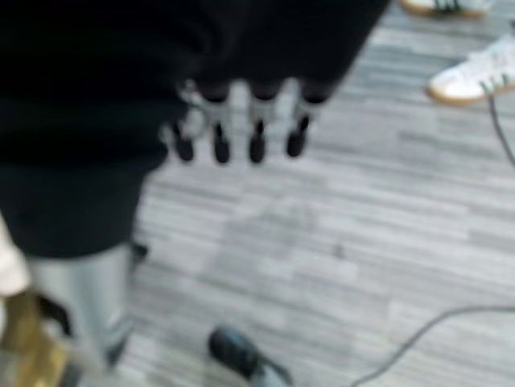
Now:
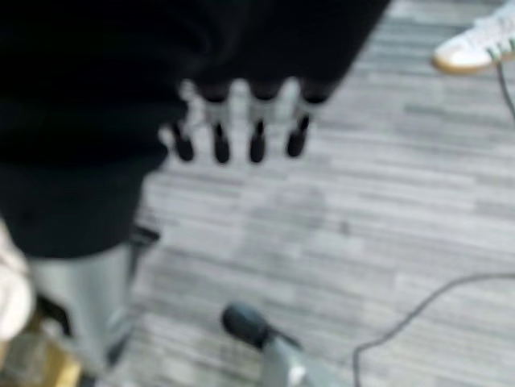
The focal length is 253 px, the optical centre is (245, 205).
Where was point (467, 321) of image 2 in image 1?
[460, 354]
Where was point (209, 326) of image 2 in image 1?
[195, 350]
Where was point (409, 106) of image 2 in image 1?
[404, 133]
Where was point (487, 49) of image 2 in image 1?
[480, 82]
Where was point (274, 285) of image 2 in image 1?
[265, 309]
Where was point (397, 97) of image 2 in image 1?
[392, 123]
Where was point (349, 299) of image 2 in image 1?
[342, 326]
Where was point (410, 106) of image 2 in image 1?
[406, 133]
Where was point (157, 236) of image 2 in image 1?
[145, 251]
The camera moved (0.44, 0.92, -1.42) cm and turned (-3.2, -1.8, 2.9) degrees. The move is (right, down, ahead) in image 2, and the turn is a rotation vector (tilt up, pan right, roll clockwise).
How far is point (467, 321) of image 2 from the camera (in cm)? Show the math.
In image 1: (460, 354)
Lens distortion: small
With the camera's turn undone = (460, 354) rotated by (3.2, 1.8, -2.9) degrees = (474, 328)
Shift in x = 474 - 467 = 7 px, too small to triangulate
Depth: about 50.9 cm
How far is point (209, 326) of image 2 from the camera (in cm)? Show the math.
In image 1: (195, 350)
Lens distortion: small
With the camera's turn undone = (195, 350) rotated by (3.2, 1.8, -2.9) degrees = (211, 333)
Shift in y = 333 - 326 = 7 px, too small to triangulate
Depth: about 59.0 cm
